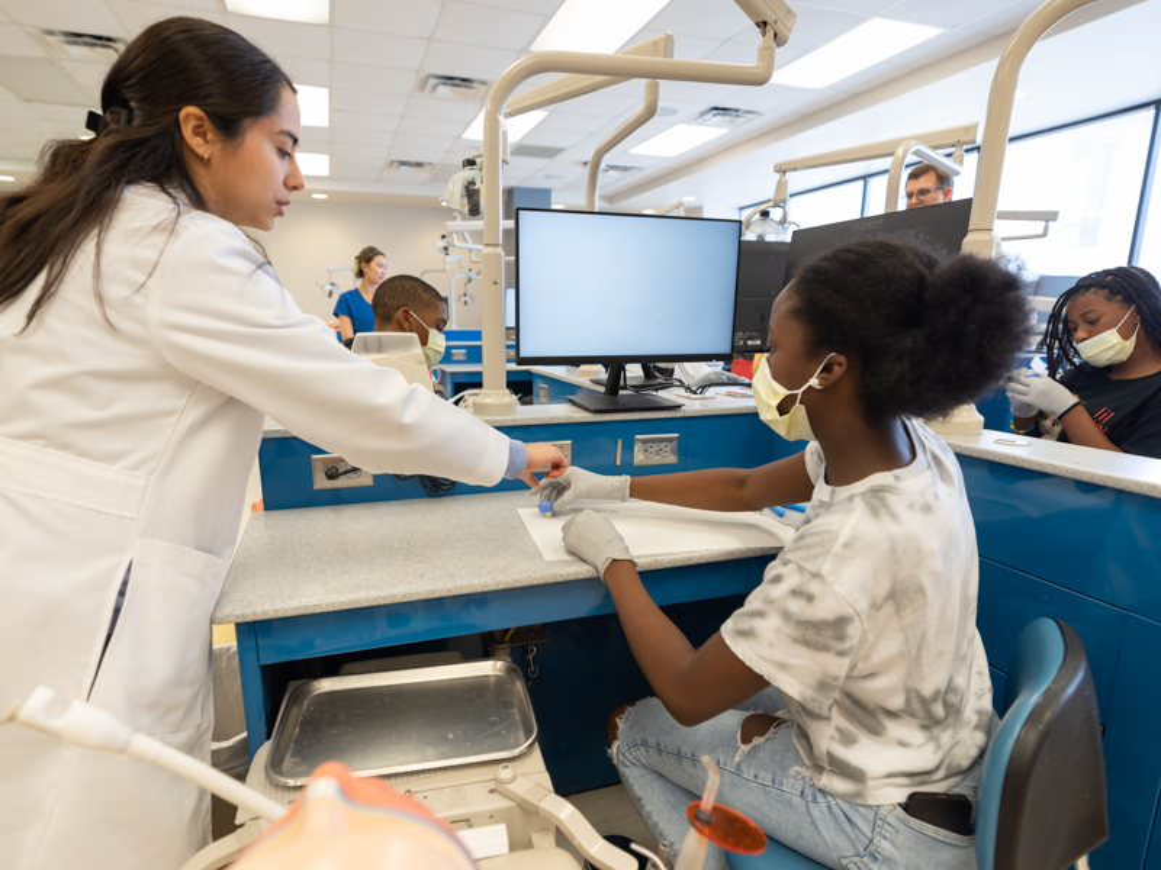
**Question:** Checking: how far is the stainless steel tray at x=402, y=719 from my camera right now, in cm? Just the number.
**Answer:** 112.0

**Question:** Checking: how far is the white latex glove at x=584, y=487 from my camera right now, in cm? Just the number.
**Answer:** 142.6

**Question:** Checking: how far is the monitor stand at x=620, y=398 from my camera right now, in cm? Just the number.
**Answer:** 166.2

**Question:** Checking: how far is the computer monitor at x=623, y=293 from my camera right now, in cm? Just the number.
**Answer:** 160.4

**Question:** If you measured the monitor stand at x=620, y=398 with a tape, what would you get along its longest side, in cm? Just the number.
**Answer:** 24.2

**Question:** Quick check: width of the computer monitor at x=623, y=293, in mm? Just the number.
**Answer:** 460

